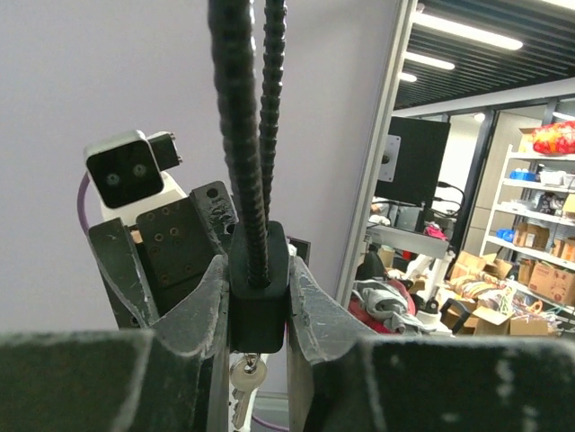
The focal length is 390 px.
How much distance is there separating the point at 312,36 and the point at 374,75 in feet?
0.49

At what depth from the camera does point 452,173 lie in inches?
204.87

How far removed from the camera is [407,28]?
775 mm

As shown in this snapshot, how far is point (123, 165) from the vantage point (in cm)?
24.0

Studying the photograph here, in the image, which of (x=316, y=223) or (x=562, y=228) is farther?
(x=562, y=228)

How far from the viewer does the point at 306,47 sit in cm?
76.4

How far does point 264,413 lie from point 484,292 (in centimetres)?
335.5

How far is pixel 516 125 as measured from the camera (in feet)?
15.13

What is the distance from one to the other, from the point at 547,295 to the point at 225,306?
178.83 inches

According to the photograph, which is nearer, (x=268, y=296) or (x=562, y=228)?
(x=268, y=296)

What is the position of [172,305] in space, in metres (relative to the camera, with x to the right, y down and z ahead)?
(-0.067, 0.052, 0.221)

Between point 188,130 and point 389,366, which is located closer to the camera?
point 389,366

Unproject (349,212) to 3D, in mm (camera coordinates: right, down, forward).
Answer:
(134, -7, 846)

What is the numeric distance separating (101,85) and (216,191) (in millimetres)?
599

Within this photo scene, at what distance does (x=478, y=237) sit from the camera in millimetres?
4618

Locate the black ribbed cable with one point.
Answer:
(240, 135)

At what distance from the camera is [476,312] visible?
3.28m

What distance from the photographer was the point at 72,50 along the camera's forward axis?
68.4cm
